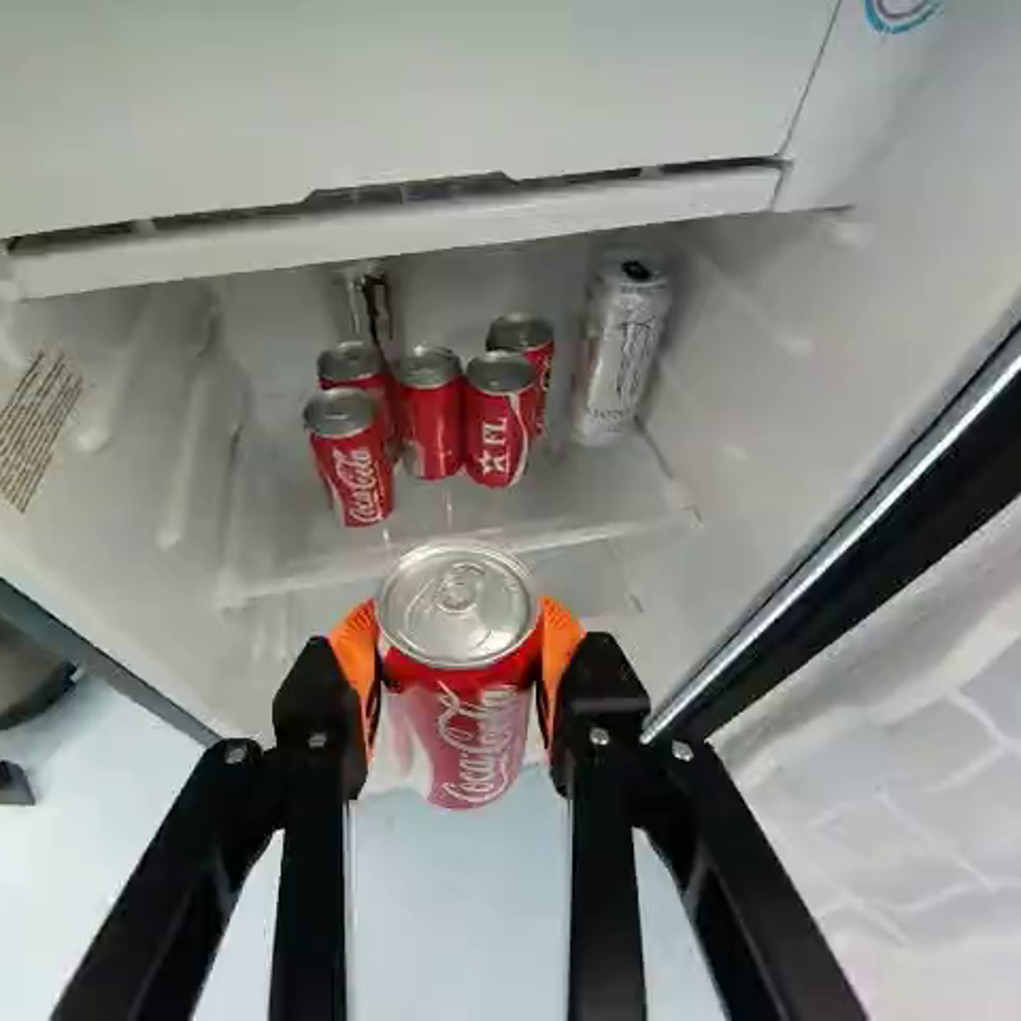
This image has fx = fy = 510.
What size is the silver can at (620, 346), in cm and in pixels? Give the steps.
Real size ≈ 15.1 cm
Endpoints: (605, 442), (636, 253)
Size in the image = √((636 - 605)² + (442 - 253)²) = 192 px
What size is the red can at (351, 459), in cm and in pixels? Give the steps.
Real size ≈ 10.6 cm
Endpoints: (335, 389), (366, 524)
Size in the image = √((366 - 335)² + (524 - 389)²) = 139 px
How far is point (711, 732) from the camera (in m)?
0.479
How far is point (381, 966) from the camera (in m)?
0.548
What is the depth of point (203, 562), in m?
0.370
